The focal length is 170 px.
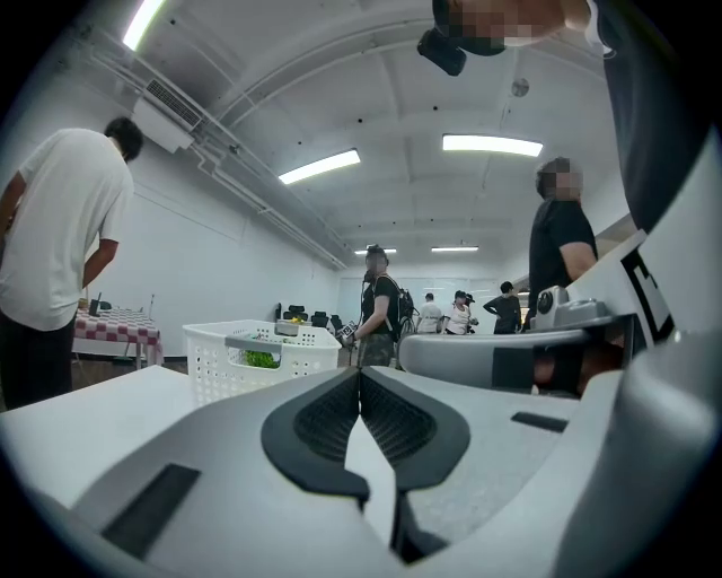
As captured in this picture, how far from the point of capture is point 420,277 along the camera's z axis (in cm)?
513.4

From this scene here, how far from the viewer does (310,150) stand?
2417 millimetres

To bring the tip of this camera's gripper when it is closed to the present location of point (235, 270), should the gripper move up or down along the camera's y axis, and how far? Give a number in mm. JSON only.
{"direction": "up", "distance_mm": 326}

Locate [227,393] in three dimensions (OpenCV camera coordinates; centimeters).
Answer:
(-19.2, 15.8, 18.6)

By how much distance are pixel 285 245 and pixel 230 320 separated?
2117 mm

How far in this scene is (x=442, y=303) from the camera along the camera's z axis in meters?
4.773

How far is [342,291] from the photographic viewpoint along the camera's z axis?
589.0 centimetres

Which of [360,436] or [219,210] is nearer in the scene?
[360,436]

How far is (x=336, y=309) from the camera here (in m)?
5.862

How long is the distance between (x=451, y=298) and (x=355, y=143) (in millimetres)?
4585

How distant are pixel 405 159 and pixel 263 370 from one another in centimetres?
341.3

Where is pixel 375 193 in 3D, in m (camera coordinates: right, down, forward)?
(0.353, -2.047, 3.520)

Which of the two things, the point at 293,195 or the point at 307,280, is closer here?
the point at 293,195

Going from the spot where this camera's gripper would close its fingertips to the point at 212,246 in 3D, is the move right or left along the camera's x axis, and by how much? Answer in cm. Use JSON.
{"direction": "left", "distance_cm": 243.0}

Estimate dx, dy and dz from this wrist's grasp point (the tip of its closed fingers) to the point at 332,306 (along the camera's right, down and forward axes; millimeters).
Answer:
(-991, 719, 5995)

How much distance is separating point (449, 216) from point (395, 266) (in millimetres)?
2246

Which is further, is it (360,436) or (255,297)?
(255,297)

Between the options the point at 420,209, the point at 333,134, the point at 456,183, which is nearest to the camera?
the point at 333,134

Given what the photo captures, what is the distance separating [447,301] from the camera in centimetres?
473.5

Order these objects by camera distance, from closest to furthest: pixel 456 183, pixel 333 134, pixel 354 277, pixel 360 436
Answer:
pixel 360 436 → pixel 333 134 → pixel 456 183 → pixel 354 277

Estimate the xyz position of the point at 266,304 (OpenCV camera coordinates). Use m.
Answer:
(-2.016, 0.415, 3.440)

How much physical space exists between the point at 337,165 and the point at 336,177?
1431mm

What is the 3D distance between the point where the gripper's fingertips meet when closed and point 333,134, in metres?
3.144

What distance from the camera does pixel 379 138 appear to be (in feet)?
7.078

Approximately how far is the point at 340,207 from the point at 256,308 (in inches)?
121.74

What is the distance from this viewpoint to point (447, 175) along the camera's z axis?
273.6 cm

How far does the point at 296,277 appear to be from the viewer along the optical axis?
429.0 cm
